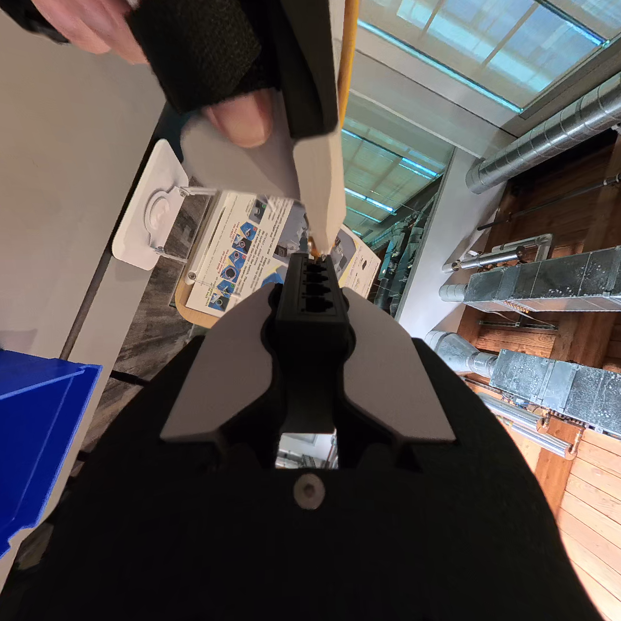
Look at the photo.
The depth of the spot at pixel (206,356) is 0.083 meters.
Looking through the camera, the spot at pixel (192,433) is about 0.062 meters away.
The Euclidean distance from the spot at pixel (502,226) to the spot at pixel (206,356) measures 4.154 meters.
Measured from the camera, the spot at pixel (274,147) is 0.092 meters away.
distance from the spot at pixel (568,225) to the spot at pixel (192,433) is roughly 3.779 meters
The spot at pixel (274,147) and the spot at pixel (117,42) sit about 0.062 meters from each other.
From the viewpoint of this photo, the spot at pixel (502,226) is 3.270 meters away.
